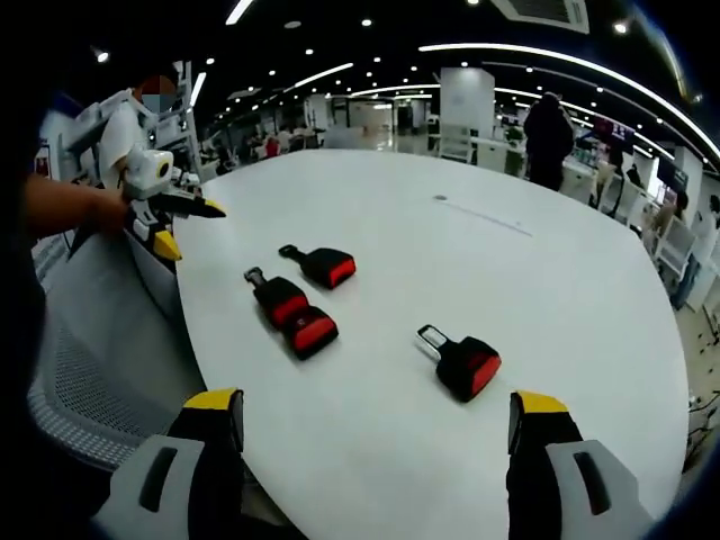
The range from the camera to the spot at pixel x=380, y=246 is 410 mm.
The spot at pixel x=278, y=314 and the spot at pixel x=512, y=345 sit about 270 mm from each other.
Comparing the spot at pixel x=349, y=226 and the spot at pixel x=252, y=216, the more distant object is the spot at pixel x=252, y=216.
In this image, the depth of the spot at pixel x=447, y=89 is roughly 3313 mm.
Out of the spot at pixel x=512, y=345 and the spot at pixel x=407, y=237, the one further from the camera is the spot at pixel x=407, y=237.
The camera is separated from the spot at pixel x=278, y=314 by 255 mm.
